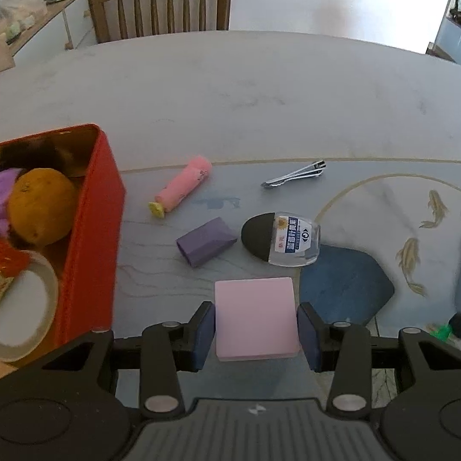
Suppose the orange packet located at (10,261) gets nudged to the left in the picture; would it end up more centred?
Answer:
no
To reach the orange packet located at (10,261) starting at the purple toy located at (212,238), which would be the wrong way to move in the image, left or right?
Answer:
right
